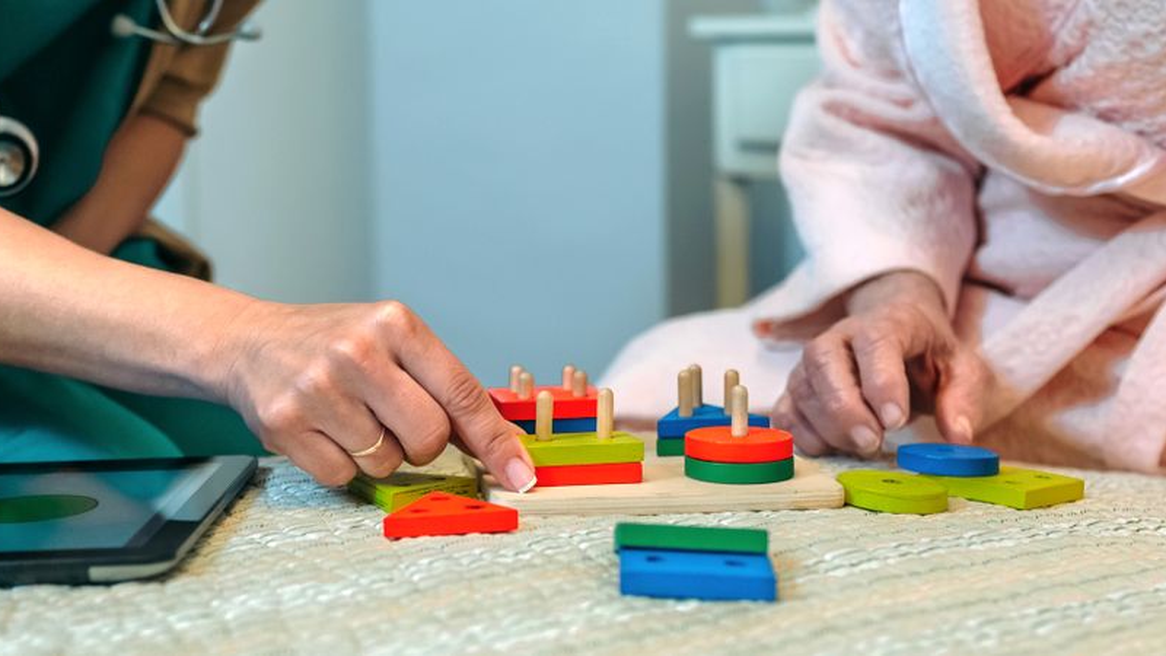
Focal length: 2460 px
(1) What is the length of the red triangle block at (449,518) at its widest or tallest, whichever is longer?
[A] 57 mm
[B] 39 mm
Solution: A
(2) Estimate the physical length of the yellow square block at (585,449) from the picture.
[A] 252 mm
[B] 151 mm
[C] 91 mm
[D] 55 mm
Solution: D
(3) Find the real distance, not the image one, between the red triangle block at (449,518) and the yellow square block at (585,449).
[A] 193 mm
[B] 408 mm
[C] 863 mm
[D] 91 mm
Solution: D
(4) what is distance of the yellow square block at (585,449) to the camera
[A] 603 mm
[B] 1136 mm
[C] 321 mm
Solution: B
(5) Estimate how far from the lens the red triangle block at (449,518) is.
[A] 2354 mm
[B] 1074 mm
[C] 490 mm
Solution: B
